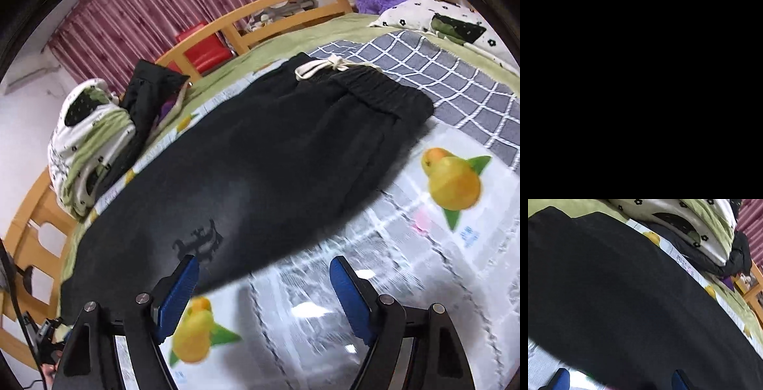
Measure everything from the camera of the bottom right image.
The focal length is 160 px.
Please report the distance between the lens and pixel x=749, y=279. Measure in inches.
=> Looks like 70.0 inches.
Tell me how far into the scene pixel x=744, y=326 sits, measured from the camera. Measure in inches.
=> Roughly 21.7 inches.
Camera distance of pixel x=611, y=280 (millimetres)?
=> Around 176 millimetres.
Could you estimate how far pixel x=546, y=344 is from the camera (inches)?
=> Close to 4.0 inches.
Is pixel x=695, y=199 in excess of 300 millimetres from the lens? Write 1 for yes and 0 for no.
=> 1
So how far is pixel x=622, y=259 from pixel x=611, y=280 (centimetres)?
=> 5.1 centimetres
